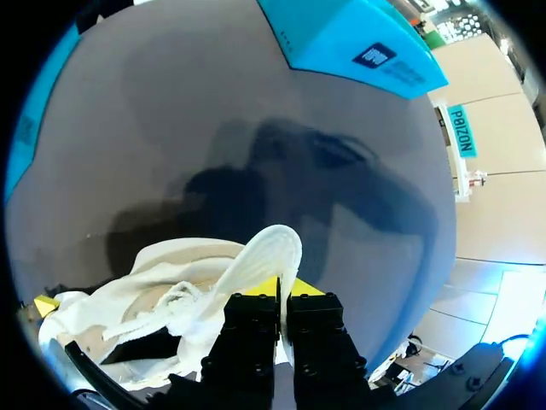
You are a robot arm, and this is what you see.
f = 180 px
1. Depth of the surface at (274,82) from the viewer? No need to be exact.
7 inches
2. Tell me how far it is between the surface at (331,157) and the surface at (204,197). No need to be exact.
6 inches
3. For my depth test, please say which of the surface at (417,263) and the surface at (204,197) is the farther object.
The surface at (417,263)
